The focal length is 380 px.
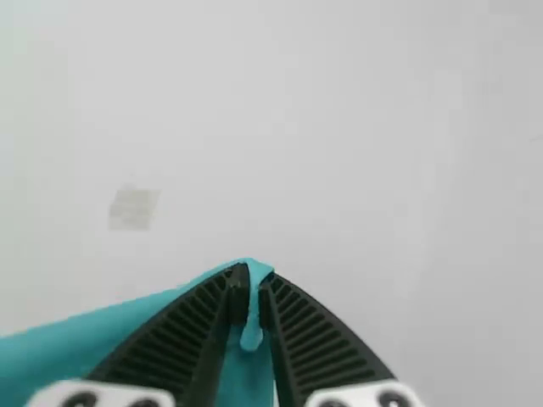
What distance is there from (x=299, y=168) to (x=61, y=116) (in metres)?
0.334

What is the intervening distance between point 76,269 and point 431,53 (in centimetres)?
55.2

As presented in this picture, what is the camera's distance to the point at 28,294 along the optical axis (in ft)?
1.743

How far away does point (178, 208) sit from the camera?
0.564 meters

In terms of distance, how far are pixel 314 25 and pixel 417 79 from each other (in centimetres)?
14.7

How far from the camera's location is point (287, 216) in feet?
1.702

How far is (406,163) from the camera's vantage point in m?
0.484

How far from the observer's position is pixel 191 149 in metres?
0.542

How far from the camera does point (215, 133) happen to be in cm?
53.2

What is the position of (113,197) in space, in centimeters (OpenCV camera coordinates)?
(-22.2, -0.3, 55.6)

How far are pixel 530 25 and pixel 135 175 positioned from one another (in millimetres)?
531

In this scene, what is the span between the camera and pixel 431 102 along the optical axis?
0.480 meters

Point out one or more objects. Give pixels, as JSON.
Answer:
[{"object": "teal shirt", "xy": [77, 348]}]

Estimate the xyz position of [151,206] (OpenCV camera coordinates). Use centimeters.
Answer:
(-17.1, 1.0, 56.7)

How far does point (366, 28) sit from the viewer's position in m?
0.483
